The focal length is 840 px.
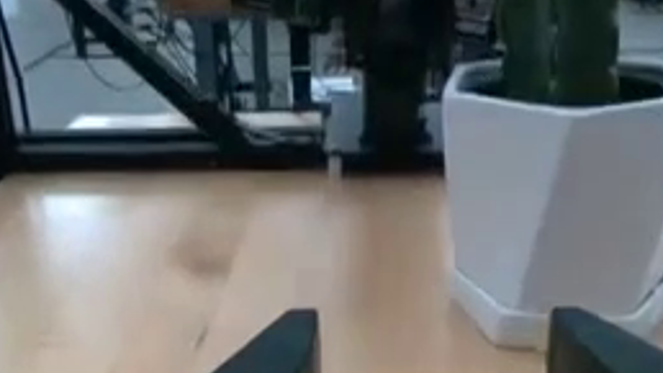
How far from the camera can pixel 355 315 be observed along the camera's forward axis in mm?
492

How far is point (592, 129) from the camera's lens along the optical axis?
0.386 m

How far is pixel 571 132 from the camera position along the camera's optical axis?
15.17 inches

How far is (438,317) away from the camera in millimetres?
485

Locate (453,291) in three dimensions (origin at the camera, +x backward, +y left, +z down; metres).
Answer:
(-0.493, -0.074, 0.063)

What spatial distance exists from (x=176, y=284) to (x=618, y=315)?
27.2cm

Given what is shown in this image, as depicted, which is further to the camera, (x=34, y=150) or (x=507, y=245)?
(x=34, y=150)

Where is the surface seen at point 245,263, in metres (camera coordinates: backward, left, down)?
(-0.562, 0.057, 0.052)

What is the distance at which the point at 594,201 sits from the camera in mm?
403

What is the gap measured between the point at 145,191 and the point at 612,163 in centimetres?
41.8

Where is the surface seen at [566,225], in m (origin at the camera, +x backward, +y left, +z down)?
(-0.410, -0.118, 0.019)

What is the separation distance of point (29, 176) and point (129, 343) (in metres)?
0.332

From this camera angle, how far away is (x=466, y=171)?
44.6 centimetres

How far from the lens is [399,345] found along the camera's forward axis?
0.456 meters

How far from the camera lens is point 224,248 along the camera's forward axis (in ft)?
1.922

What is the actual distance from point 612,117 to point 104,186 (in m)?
0.463

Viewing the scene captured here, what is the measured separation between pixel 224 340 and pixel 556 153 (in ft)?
0.690

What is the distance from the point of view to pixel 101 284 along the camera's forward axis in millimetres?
541

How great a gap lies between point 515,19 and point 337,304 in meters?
0.197
